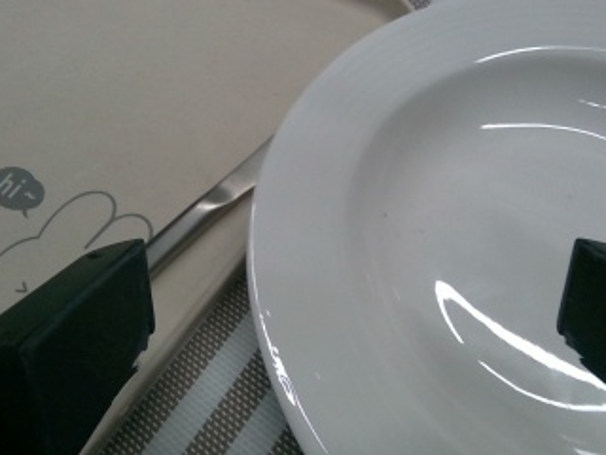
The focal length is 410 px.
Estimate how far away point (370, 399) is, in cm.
10.5
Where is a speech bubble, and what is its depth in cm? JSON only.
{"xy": [16, 188], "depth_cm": 18.1}
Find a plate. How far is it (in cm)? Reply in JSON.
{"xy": [500, 133], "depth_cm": 16.3}
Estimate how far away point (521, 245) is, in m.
0.144
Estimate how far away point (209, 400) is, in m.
0.135
